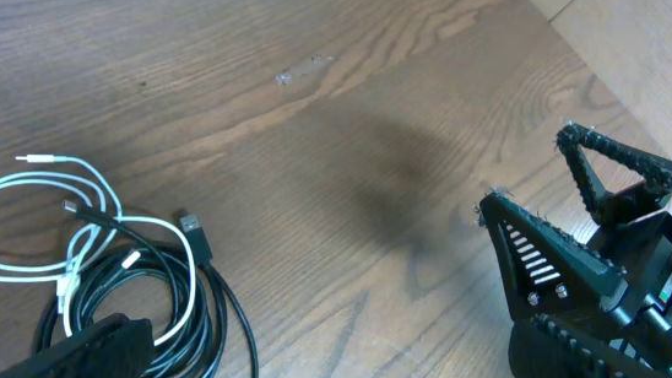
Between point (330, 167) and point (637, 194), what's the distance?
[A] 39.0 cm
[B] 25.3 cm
[B] 25.3 cm
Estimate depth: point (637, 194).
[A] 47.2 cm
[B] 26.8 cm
[B] 26.8 cm
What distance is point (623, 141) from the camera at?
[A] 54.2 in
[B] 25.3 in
[B] 25.3 in
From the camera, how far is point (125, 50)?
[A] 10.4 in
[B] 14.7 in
[B] 14.7 in
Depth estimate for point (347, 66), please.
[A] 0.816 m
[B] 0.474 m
[B] 0.474 m
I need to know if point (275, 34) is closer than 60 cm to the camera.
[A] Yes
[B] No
[A] Yes
